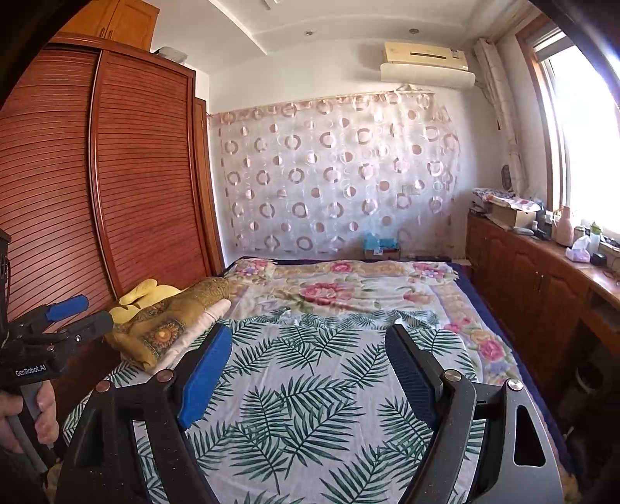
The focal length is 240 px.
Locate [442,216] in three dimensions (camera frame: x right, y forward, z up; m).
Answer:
(1.206, 1.860, 0.431)

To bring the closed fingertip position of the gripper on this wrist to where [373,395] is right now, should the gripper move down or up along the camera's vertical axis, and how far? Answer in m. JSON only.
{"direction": "down", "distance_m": 0.155}

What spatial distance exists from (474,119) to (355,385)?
95.28 inches

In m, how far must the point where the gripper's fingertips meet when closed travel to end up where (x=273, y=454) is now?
0.228

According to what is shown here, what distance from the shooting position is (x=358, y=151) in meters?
1.843

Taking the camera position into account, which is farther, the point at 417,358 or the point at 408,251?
the point at 408,251

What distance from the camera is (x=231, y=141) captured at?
200.0cm

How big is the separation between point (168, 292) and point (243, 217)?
1525 millimetres

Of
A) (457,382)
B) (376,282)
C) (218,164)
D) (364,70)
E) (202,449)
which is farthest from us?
(218,164)

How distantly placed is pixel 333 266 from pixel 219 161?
5.162ft

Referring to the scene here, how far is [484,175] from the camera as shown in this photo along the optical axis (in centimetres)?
165.2

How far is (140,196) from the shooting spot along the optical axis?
0.847 metres

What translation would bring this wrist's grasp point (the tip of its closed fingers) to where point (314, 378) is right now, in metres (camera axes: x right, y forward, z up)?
(0.011, 0.223, -0.145)

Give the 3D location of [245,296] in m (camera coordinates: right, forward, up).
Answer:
(-0.316, 1.193, -0.160)

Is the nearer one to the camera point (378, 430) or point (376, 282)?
point (378, 430)

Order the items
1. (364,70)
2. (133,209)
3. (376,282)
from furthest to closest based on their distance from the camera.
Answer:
(364,70) → (376,282) → (133,209)

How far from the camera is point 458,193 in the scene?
1.759m

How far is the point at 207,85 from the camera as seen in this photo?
1.827m

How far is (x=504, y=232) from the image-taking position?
4.044 feet

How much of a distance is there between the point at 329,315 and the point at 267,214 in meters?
1.470

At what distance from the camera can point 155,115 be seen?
83.9 centimetres

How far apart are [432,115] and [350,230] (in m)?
1.325

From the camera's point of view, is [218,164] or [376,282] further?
[218,164]

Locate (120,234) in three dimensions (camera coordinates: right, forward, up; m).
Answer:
(-0.760, 0.753, 0.123)

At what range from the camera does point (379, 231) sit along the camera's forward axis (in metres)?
2.045

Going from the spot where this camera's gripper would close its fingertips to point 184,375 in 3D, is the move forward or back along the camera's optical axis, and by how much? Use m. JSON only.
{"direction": "back", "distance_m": 0.054}

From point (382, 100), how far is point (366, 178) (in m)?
0.747
